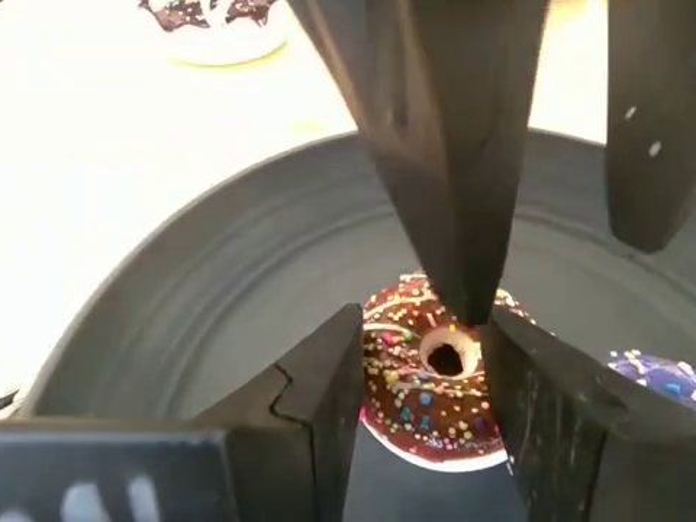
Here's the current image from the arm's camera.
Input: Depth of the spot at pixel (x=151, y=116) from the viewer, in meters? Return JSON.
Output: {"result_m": 0.227}
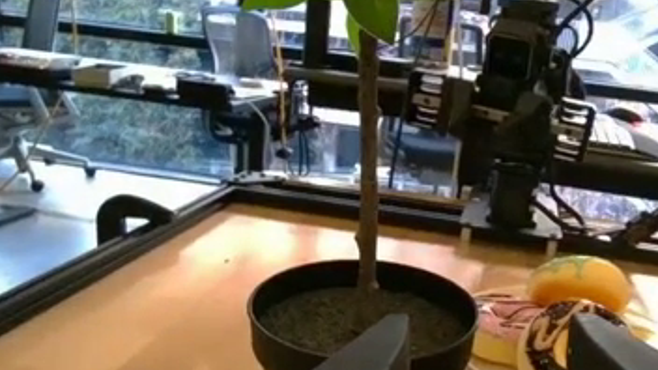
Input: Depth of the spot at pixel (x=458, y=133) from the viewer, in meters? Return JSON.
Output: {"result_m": 0.587}
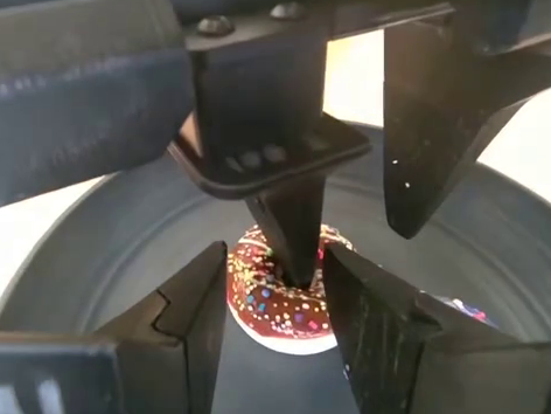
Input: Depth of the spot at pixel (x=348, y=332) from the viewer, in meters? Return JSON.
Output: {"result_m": 0.092}
